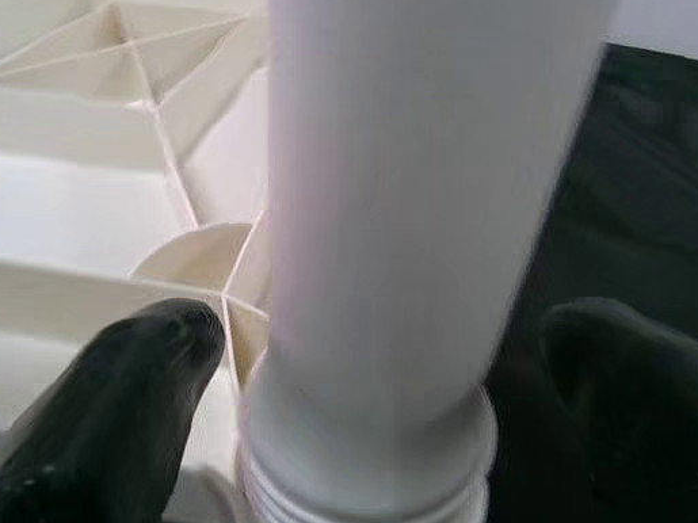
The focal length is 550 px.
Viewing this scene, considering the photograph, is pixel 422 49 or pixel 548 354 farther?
pixel 548 354

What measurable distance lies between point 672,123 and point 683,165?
0.064 metres

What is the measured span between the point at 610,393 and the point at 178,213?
0.653ft

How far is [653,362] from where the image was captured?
7.4cm

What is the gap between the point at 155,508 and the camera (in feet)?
0.212

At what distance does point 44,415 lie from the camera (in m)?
0.060

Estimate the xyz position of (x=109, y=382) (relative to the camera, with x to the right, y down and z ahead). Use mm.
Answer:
(-29, 15, 66)

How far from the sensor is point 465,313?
62 millimetres

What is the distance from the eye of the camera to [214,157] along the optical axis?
0.873 feet

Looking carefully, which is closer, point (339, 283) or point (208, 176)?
point (339, 283)

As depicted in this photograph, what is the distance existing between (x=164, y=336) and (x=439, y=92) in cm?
5.3

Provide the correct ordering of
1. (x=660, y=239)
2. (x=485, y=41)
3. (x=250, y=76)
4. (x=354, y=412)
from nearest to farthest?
1. (x=485, y=41)
2. (x=354, y=412)
3. (x=660, y=239)
4. (x=250, y=76)

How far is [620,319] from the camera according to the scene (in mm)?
83

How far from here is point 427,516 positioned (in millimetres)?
83

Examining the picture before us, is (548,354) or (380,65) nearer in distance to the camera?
(380,65)

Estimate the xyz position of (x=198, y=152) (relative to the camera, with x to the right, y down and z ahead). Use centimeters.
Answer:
(-7.4, -5.4, 26.9)

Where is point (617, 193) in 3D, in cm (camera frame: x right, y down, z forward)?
(13.2, -3.4, 27.3)

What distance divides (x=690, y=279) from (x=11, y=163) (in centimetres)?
30.9

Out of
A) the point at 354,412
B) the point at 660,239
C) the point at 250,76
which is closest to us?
the point at 354,412

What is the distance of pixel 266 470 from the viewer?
8.5 cm

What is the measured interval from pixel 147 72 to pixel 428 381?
0.327 m

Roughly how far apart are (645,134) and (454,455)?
31.8cm

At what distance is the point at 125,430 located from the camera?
0.206 ft
